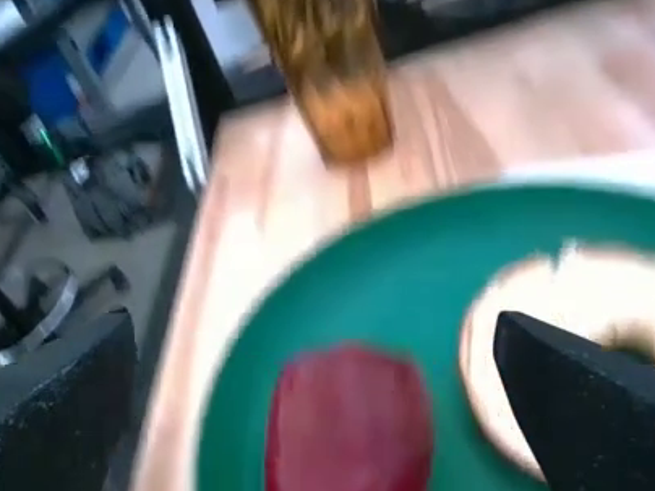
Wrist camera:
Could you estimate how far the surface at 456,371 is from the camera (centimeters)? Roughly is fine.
It's about 25 centimeters away.
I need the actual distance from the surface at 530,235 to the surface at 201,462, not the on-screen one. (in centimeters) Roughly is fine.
Roughly 19 centimeters in a straight line.
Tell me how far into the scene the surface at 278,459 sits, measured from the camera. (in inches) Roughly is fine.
Looks like 7 inches.
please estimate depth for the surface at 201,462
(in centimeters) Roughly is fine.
The surface at 201,462 sits about 22 centimeters away.
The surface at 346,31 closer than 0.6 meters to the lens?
yes
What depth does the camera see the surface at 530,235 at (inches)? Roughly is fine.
11 inches or so.
